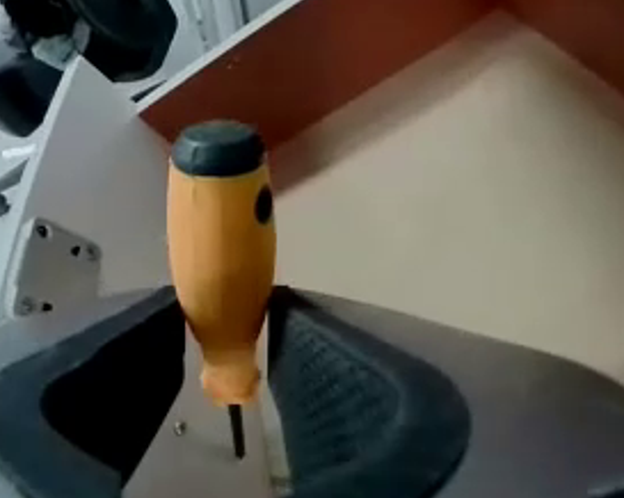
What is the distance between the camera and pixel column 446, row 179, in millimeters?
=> 214 millimetres
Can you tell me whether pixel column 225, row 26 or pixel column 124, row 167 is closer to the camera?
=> Pixel column 124, row 167
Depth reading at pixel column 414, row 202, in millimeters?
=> 219 millimetres
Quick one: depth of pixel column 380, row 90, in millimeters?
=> 245 millimetres
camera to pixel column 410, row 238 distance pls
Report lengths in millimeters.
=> 217 millimetres
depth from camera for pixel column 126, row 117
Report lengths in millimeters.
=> 195 millimetres
